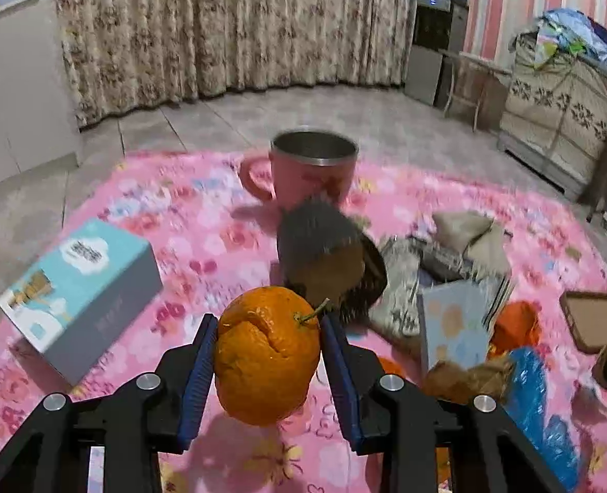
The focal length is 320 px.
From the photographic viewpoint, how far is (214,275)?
24.4cm

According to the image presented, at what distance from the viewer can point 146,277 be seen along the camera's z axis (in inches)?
8.05

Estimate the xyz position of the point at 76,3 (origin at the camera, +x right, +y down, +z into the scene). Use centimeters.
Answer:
(-124.6, -141.9, 107.7)

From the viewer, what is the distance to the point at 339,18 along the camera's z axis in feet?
6.770

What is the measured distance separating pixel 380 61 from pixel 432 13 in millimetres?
692

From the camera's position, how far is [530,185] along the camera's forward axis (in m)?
1.561

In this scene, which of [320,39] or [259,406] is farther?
[320,39]

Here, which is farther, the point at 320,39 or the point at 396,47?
the point at 396,47

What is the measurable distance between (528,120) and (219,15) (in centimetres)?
212.7

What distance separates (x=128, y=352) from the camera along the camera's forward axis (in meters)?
0.183

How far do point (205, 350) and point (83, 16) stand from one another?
84.13 inches

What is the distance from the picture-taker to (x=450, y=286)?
7.43 inches

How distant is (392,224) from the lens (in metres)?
0.312

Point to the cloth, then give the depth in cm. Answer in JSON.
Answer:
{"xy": [216, 483], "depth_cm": 13.1}

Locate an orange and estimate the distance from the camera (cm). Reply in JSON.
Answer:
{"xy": [267, 354], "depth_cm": 9.7}

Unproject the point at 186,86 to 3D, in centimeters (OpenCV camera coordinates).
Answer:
(-76.5, -108.7, 186.5)

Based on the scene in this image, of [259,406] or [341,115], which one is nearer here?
[259,406]

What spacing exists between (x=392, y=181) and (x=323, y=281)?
216 mm

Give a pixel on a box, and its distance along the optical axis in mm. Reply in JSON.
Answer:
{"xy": [81, 291], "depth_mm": 160}

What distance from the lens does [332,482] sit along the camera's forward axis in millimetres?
139
